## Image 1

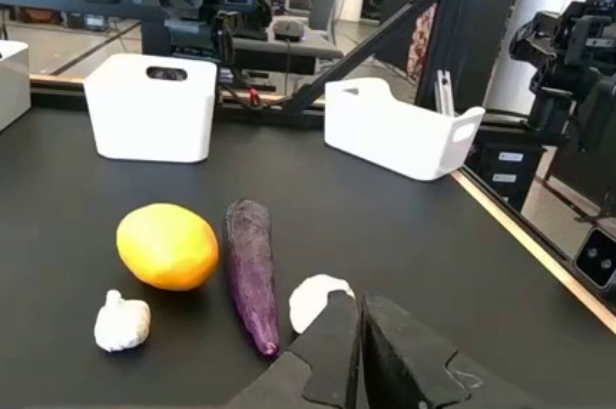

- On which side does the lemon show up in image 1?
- left
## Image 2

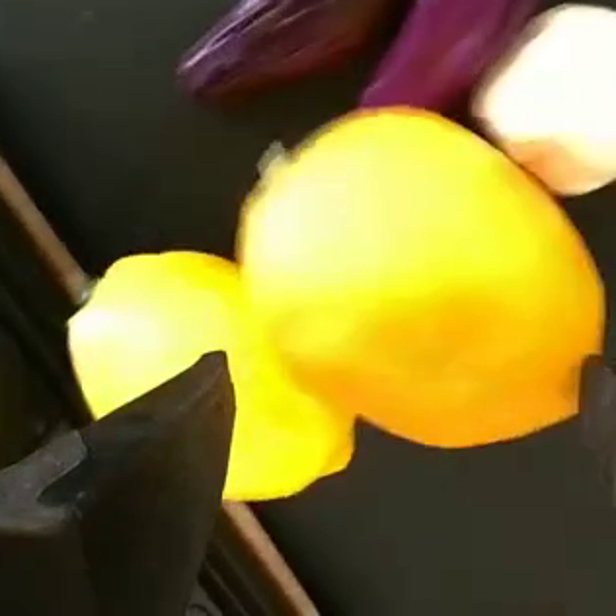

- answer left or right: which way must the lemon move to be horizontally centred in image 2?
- left
